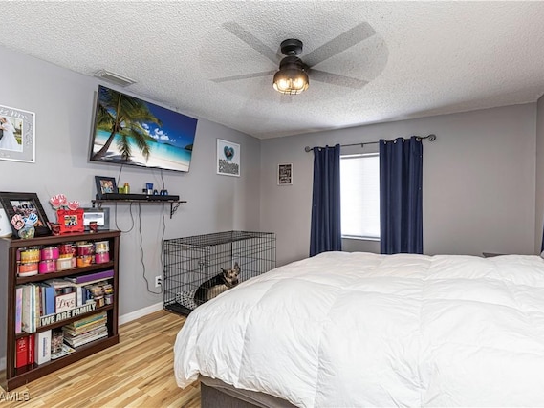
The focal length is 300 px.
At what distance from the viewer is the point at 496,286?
145cm

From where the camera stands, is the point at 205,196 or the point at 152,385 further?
the point at 205,196

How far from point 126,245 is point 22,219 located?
3.27ft

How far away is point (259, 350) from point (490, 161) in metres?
3.42

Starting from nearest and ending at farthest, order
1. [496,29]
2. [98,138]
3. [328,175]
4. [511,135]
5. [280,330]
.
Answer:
1. [280,330]
2. [496,29]
3. [98,138]
4. [511,135]
5. [328,175]

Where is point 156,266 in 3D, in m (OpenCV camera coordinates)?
(-1.30, 0.70, 3.30)

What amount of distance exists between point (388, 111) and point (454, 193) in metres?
1.25

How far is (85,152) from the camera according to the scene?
2.61 meters

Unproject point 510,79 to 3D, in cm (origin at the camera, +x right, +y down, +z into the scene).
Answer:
(208, -109, 260)

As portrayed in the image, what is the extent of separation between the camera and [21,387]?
1925 mm

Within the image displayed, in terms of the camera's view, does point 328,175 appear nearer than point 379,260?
No

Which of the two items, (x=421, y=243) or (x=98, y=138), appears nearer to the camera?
(x=98, y=138)

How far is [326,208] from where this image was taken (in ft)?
13.8

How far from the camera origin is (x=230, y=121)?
3994 millimetres

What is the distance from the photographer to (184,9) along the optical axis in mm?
1669

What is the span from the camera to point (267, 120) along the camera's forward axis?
12.8 ft

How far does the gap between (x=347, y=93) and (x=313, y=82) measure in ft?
1.44

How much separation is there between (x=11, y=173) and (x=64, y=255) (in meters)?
0.71

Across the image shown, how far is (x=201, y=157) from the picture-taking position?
3828mm

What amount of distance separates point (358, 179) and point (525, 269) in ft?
8.75

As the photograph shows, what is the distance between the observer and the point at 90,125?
2639 millimetres

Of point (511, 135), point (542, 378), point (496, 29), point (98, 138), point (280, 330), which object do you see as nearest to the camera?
point (542, 378)

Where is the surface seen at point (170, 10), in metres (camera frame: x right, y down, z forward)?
(-0.58, -1.10, 1.68)
